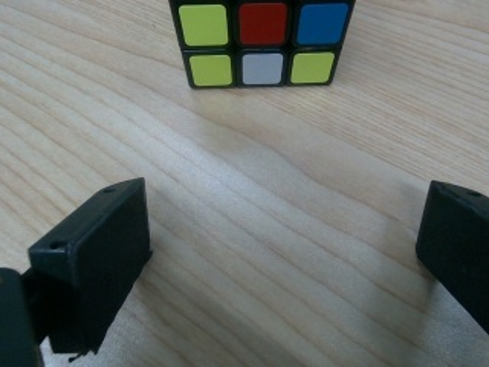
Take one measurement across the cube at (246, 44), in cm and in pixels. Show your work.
Actual size ≈ 5.6 cm
Opposite edges: (179, 44), (341, 44)
Size in the image = 341 − 179 = 162 px
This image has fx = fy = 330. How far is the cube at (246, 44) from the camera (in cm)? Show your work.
Distance = focal length × actual size / size in the image = 330 × 5.6 / 162 = 11.4 cm
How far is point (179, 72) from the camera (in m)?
0.134
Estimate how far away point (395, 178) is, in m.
0.111
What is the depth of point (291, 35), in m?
0.112
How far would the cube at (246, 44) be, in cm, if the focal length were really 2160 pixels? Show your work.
Distance = focal length × actual size / size in the image = 2160 × 5.6 / 162 = 74.7 cm
